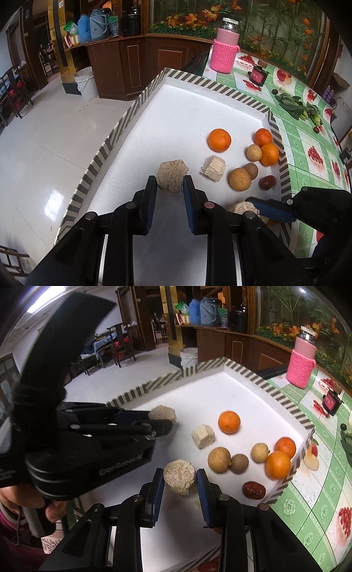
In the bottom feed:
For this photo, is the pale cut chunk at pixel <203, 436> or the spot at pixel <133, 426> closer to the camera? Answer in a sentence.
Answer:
Of the pale cut chunk at pixel <203, 436> and the spot at pixel <133, 426>, the one in front from the camera's view is the spot at pixel <133, 426>.
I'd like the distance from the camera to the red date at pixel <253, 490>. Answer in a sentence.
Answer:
Relative to the camera, the red date at pixel <253, 490> sits at a depth of 11.8cm.
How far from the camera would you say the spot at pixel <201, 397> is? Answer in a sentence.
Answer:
In camera coordinates, the spot at pixel <201, 397> has a depth of 21.7cm.
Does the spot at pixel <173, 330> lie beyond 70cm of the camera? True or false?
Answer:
true
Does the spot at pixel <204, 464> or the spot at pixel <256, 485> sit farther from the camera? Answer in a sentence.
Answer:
Of the spot at pixel <204, 464> and the spot at pixel <256, 485>, the camera is farther from the spot at pixel <204, 464>.
